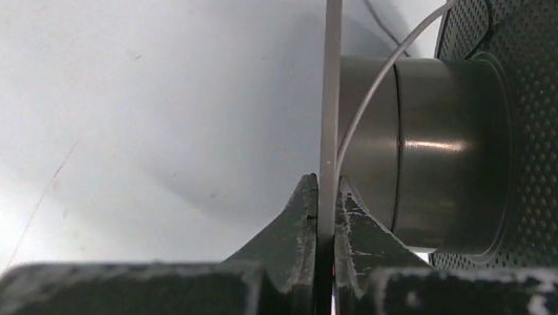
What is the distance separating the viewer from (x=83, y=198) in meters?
0.315

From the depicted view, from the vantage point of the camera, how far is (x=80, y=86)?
1.009 feet

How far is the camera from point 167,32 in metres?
0.296

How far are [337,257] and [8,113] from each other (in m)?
0.302

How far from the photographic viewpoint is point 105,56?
0.303 metres

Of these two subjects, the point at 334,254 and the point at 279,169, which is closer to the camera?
the point at 334,254

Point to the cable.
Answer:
[386, 68]

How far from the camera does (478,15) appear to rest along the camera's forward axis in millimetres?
169

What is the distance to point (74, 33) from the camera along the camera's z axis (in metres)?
0.304

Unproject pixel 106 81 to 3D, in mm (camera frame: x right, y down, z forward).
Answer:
(-110, -50, 305)

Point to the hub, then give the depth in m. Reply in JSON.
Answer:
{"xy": [436, 148], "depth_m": 0.151}

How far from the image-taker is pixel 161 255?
0.312 meters

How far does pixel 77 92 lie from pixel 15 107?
4.3cm

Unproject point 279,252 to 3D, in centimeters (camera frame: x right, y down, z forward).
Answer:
(0.0, 1.7, 8.5)

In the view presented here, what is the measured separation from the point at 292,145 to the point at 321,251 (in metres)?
0.201

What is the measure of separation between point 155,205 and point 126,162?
0.034 m

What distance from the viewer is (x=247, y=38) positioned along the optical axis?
0.952 ft

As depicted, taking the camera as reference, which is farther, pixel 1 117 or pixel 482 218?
pixel 1 117

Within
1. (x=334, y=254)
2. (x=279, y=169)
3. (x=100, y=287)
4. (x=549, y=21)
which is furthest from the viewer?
(x=279, y=169)
